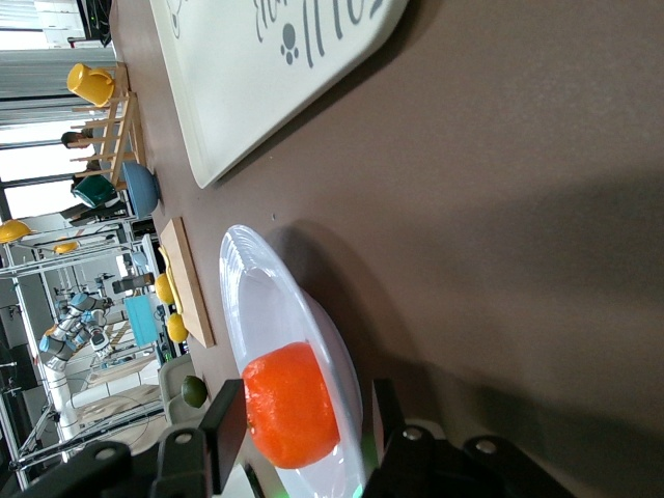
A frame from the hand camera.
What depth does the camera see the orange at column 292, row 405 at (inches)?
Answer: Roughly 8.6 inches from the viewpoint.
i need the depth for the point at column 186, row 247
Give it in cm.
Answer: Maybe 70.8 centimeters.
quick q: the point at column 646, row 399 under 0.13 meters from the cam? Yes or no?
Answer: yes
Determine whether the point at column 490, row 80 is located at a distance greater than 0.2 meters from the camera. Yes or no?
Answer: no
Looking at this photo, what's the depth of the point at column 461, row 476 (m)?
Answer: Its depth is about 0.102 meters.
